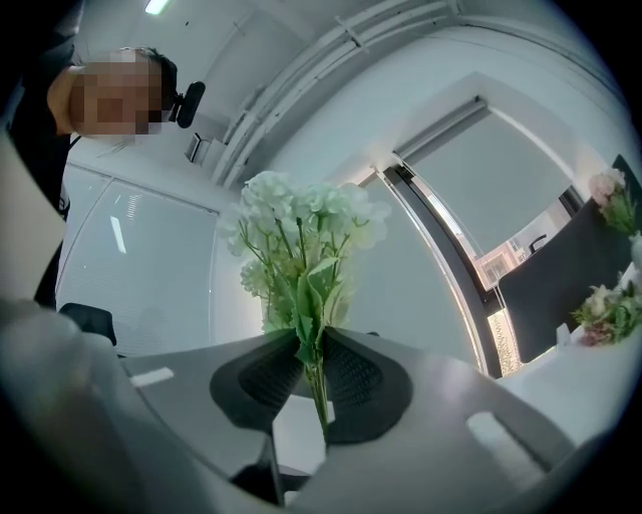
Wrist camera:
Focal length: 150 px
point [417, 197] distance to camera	655mm
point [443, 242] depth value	544mm
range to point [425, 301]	487mm
